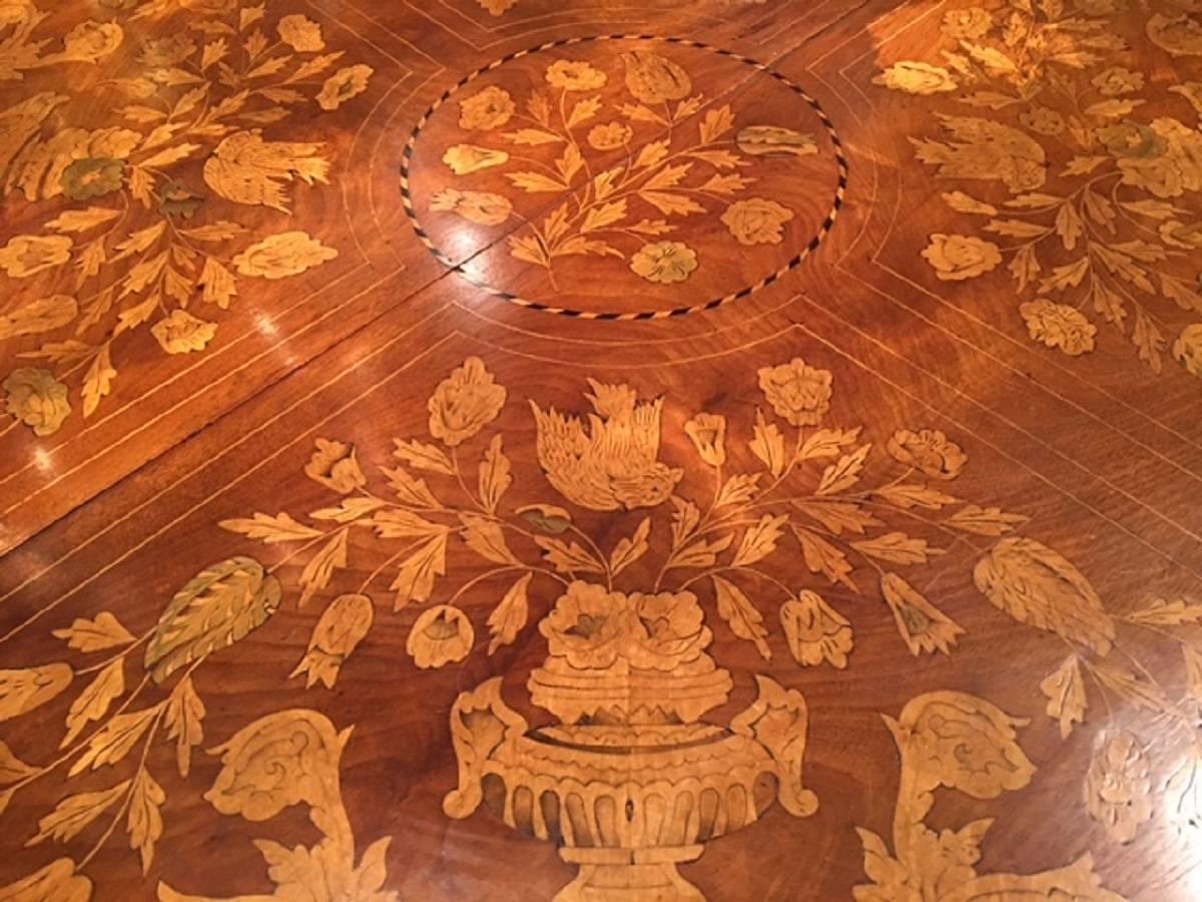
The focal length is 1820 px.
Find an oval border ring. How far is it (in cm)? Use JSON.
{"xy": [624, 315], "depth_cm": 113.3}
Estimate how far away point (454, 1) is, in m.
1.366
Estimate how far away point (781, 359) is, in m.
1.111
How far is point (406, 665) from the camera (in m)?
0.984
